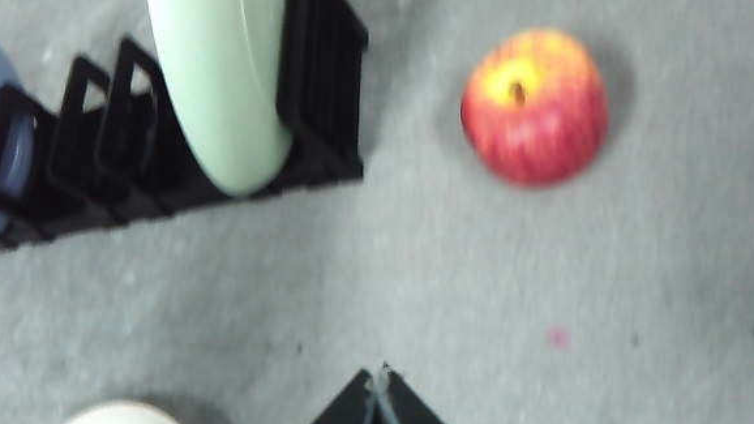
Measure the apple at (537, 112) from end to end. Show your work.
Actual size ≈ 7.7 cm
Edge pixels: (503, 44), (569, 176)
Size in the image = √((569 - 503)² + (176 - 44)²) = 148 px
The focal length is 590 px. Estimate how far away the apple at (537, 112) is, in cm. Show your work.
Distance = focal length · actual size / size in the image = 590 · 7.7 / 148 = 30.7 cm
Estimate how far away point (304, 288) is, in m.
0.390
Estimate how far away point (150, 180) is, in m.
0.450
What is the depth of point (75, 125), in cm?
44.6
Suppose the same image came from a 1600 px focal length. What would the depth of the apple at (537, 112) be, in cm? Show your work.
Distance = focal length · actual size / size in the image = 1600 · 7.7 / 148 = 83.2 cm
